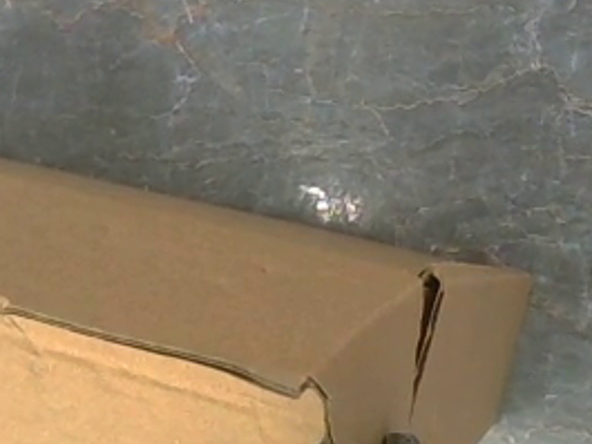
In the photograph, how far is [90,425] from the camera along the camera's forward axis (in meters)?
0.176

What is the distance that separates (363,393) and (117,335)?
0.140ft

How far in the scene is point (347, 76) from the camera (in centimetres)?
35.5

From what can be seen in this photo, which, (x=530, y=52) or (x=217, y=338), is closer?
(x=217, y=338)

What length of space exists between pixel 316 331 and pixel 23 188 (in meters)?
0.101

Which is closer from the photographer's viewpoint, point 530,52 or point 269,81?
point 530,52

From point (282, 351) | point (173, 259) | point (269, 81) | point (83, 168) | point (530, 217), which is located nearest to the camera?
point (282, 351)

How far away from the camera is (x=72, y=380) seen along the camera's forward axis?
0.570 feet

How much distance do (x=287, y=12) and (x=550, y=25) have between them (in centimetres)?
10.5

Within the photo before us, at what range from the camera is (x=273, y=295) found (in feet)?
0.530

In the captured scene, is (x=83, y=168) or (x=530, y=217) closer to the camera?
(x=530, y=217)

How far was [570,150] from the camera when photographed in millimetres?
323

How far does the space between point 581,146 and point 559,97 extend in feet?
0.066

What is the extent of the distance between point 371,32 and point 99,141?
0.128 meters

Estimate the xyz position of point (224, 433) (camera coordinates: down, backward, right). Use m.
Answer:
(0.040, -0.163, -0.013)

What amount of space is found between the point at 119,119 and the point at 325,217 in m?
0.102

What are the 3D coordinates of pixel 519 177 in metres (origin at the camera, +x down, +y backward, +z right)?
(-0.017, -0.329, 0.085)

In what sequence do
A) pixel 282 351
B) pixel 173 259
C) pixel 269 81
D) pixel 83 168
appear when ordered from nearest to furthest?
pixel 282 351
pixel 173 259
pixel 269 81
pixel 83 168

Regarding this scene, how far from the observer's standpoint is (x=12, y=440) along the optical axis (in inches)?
7.33

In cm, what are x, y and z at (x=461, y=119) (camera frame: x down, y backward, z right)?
(-3.9, -33.8, 6.4)

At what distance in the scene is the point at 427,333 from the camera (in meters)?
0.175

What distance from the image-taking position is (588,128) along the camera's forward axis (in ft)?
1.054

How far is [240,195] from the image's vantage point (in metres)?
0.369
